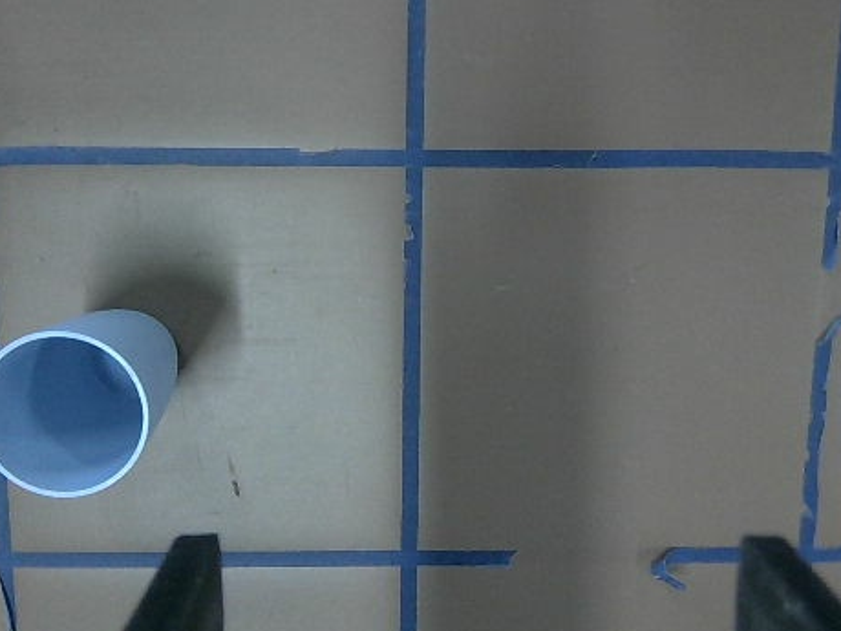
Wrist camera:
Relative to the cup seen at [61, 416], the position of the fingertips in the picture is lower.
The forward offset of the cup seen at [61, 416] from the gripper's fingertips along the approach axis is 28 centimetres.
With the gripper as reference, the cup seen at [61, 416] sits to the left.
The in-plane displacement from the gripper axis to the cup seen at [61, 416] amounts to 20 centimetres to the left and 6 centimetres down.
